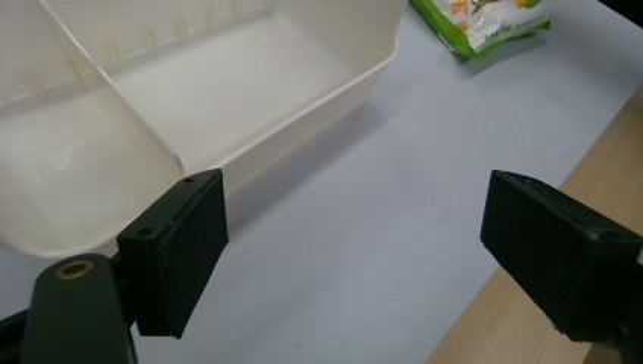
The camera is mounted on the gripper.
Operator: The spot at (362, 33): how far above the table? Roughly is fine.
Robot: 4 centimetres.
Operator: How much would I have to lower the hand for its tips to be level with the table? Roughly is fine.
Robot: 8 centimetres.
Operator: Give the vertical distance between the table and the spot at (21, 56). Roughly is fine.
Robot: 3 centimetres.
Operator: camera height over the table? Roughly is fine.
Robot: 18 centimetres.
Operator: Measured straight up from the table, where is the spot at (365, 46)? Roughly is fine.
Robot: 3 centimetres.
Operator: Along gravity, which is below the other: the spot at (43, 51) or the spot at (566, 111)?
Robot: The spot at (566, 111).
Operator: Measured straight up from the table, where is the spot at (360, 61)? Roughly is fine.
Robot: 2 centimetres.
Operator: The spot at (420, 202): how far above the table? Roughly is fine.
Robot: 0 centimetres.
